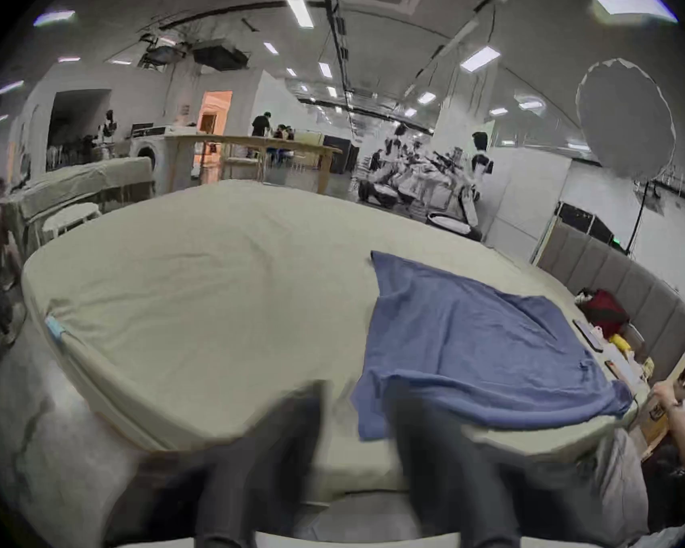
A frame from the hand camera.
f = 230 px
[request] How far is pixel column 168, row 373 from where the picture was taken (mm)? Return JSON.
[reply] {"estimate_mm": 170}
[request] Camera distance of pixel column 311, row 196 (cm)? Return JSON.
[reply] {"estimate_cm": 108}
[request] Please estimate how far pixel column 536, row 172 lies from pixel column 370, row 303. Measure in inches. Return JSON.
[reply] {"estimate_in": 136}
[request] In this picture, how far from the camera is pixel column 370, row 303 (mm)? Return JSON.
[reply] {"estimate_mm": 359}
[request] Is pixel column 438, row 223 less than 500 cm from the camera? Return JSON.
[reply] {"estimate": true}
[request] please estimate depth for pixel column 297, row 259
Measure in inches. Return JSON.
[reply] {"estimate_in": 17}
